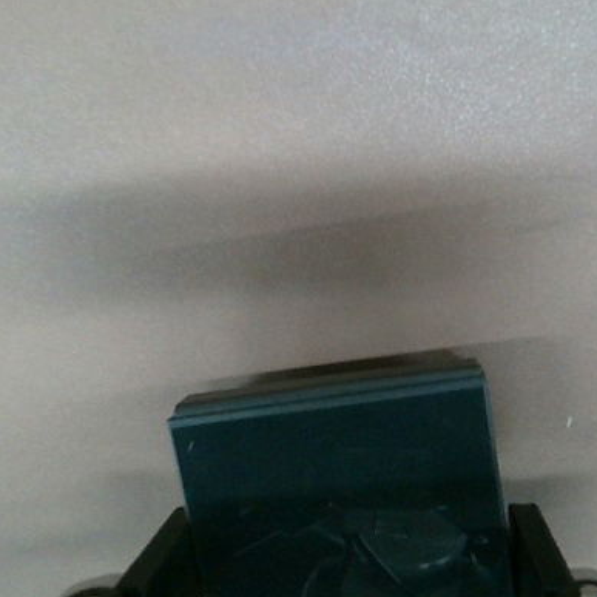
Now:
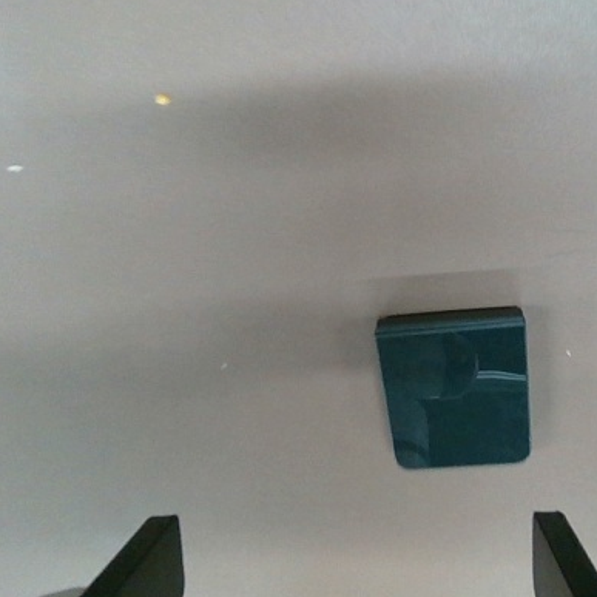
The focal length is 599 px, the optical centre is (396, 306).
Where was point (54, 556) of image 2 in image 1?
out of view
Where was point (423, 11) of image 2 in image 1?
out of view
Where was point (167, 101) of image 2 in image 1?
out of view
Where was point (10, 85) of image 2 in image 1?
out of view
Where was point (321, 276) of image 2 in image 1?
[85, 303]
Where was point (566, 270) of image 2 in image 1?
[552, 256]
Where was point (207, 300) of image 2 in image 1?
out of view
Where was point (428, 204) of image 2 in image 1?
[268, 140]
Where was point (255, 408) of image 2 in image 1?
[1, 565]
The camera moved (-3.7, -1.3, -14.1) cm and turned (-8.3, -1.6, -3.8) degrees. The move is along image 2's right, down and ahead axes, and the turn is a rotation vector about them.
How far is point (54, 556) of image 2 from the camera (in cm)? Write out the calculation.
Match in image 1: out of view, so can't triangulate
Estimated depth ≈ 38.4 cm
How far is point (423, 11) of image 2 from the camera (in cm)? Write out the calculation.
Match in image 1: out of view, so can't triangulate
Estimated depth ≈ 24.0 cm
